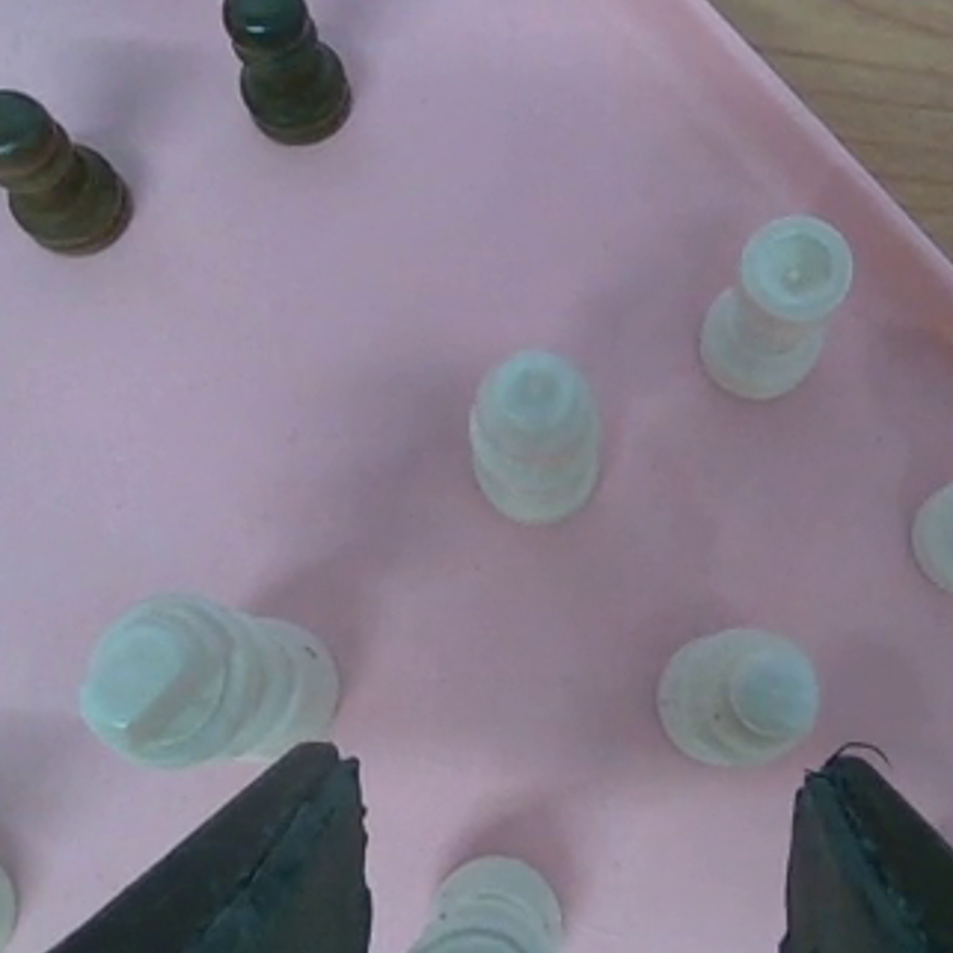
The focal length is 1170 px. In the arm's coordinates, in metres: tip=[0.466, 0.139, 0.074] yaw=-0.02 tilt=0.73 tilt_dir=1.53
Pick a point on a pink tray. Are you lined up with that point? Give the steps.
Pink tray: at (215, 408)
Going straight down, the gripper lands at: (582, 791)
Offset right in the picture ≈ -0.052 m
Offset up in the picture ≈ 0.051 m
Picture right, in the arm's axes = (cos(yaw), sin(yaw)) = (cos(-0.02), sin(-0.02)) = (1.000, -0.020)
Picture up, in the arm's axes = (-sin(yaw), cos(yaw)) = (0.020, 1.000)
Move = offset right × picture right + offset up × picture up = -0.052 × (1.000, -0.020) + 0.051 × (0.020, 1.000) = (-0.051, 0.052) m
Goal = tip + move = (0.466, 0.139) + (-0.051, 0.052) = (0.415, 0.191) m
Length of the move = √((-0.051)² + 0.052²) = 0.073 m
Lined up (within 0.02 m)? 0.073 ≥ 0.02, so no
